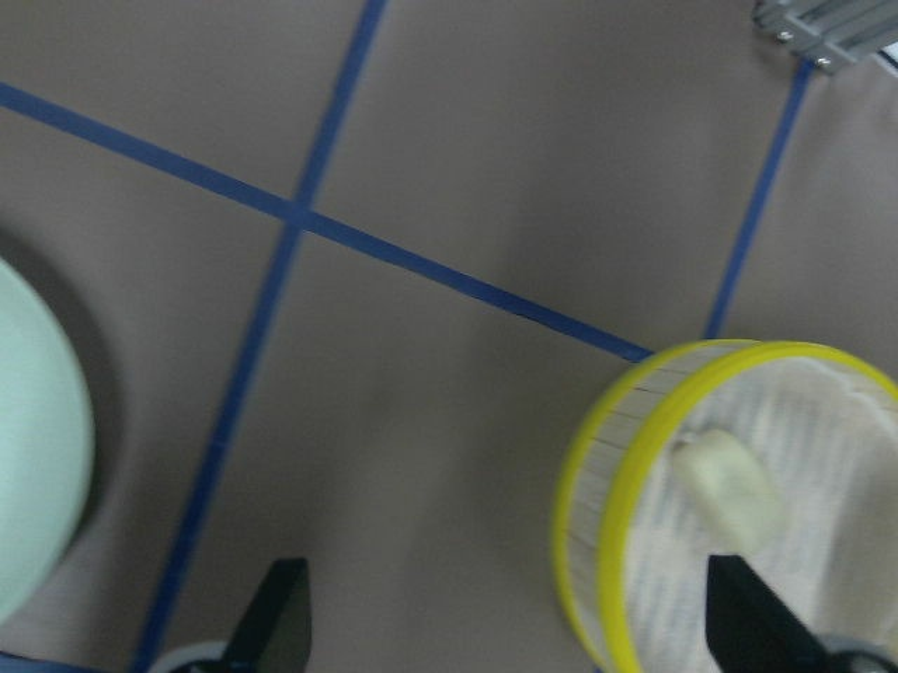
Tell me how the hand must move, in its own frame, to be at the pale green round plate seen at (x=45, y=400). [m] 0.190 to the left, 0.018 up, 0.125 forward
